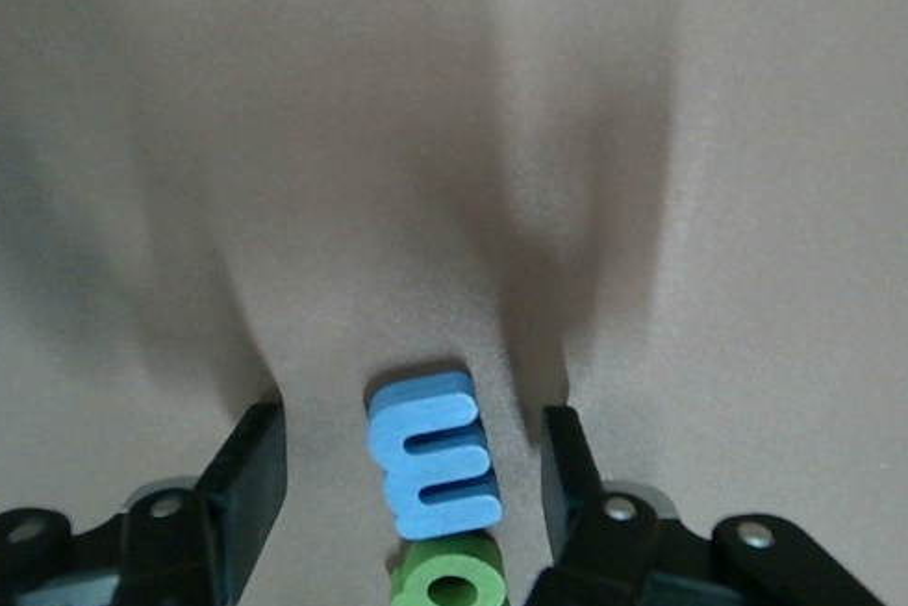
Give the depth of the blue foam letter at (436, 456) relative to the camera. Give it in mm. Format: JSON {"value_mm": 150}
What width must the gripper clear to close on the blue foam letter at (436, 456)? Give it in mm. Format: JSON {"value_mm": 22}
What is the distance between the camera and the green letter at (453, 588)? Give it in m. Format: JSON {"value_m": 0.171}
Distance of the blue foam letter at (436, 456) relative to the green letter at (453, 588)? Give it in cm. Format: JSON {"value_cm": 4.5}
